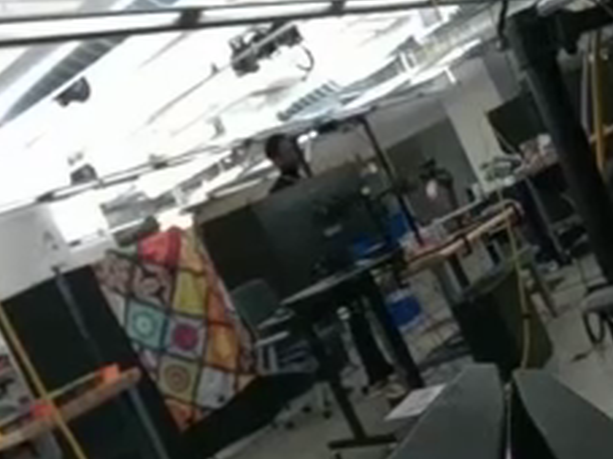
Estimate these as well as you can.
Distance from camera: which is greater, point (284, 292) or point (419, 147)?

Point (419, 147)

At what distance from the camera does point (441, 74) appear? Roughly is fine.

17 ft

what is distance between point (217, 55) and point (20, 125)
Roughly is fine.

4 ft

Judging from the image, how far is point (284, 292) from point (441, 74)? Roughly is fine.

6 ft

